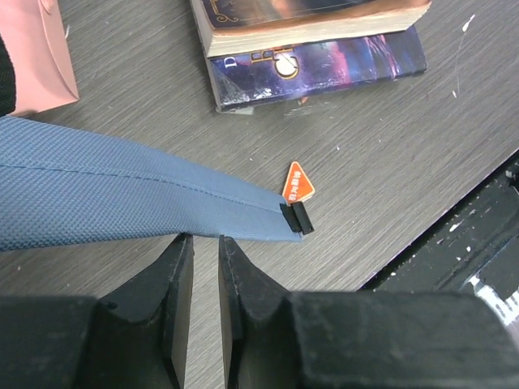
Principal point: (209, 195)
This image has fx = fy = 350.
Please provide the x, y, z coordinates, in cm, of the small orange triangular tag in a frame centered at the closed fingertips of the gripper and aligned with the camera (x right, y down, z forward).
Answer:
(9.4, -2.4, 20.5)
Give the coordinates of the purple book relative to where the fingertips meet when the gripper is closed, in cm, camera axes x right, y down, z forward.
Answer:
(8.0, -13.3, 17.7)
